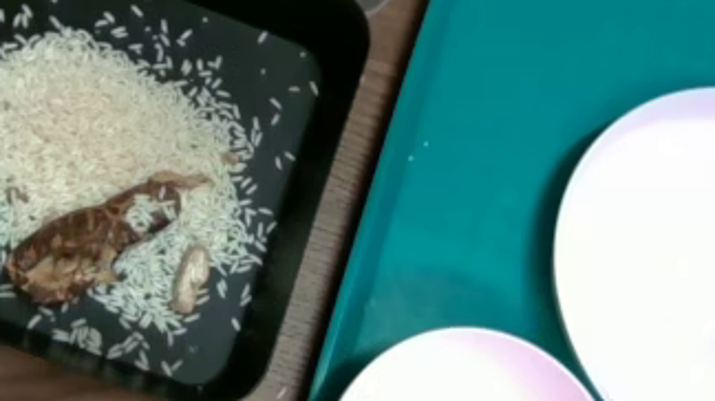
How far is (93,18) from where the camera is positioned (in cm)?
31.3

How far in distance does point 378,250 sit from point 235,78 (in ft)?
0.333

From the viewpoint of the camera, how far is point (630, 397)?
0.339m

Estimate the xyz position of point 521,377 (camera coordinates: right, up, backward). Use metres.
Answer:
(0.068, -0.076, -0.315)

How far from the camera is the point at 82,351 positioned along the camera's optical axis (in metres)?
0.277

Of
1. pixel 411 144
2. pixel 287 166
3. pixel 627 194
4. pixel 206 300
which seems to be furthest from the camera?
pixel 627 194

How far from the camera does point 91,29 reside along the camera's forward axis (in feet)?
1.021

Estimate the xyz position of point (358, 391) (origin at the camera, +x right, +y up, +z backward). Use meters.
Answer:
(0.000, -0.075, -0.284)

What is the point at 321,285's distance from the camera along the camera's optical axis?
1.038 ft

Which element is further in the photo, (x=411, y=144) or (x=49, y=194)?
(x=411, y=144)

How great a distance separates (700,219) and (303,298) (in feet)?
0.658

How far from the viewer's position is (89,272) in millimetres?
270

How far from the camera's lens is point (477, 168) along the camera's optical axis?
13.94 inches

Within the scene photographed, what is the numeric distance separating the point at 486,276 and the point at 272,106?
125 millimetres

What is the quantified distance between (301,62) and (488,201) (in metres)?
0.109

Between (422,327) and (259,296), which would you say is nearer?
(259,296)

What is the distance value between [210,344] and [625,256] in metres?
0.200

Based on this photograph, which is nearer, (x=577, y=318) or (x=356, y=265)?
(x=356, y=265)

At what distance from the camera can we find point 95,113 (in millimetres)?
301

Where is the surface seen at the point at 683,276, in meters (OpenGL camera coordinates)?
(0.151, -0.036, -0.364)

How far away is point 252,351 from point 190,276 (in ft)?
0.135

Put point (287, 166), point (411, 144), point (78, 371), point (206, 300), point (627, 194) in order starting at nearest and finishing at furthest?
point (78, 371), point (206, 300), point (287, 166), point (411, 144), point (627, 194)

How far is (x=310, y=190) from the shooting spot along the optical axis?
0.310 metres
